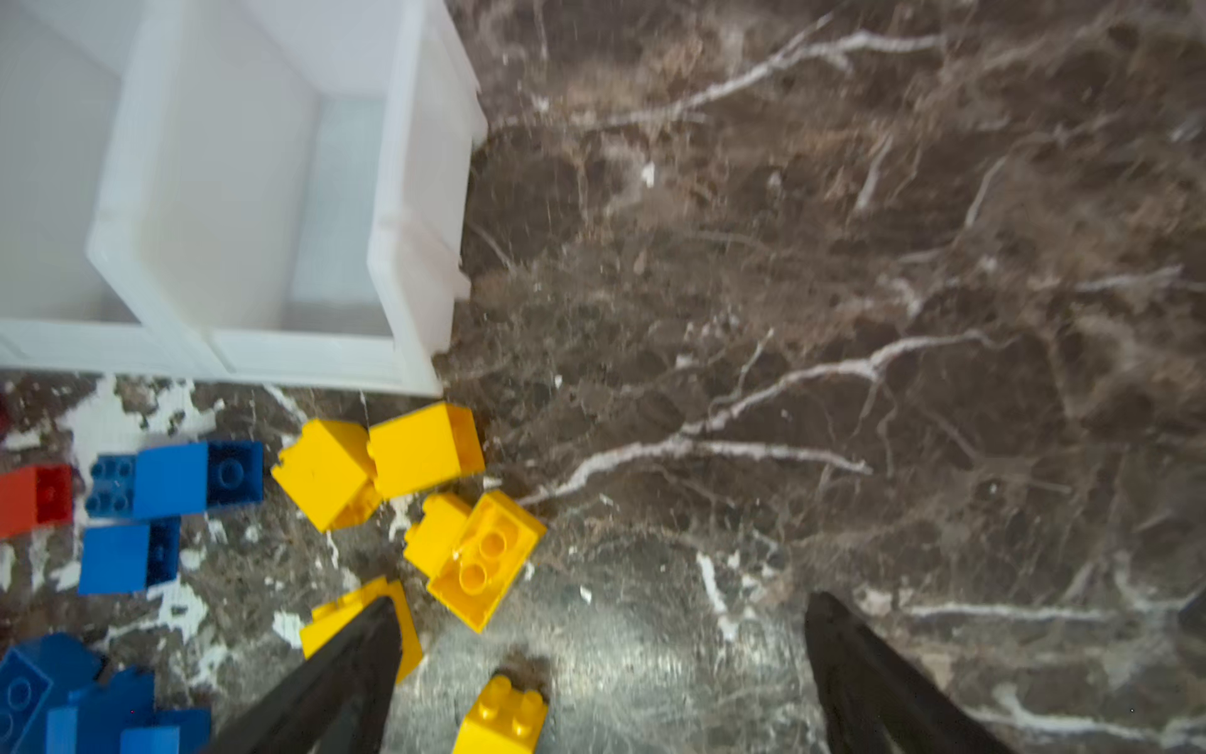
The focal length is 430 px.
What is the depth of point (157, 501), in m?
0.203
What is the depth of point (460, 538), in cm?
19.5
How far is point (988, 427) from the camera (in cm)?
20.2
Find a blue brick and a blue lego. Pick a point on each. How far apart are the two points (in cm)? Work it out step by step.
Blue brick: at (203, 477), depth ≈ 20.3 cm
Blue lego: at (132, 556), depth ≈ 21.7 cm
Difference in the image plane ≈ 6.5 cm
Depth difference = 21.7 − 20.3 = 1.4 cm
Distance = √(difference in the image plane² + depth difference²) = √(6.5² + 1.4²) = 6.6 cm
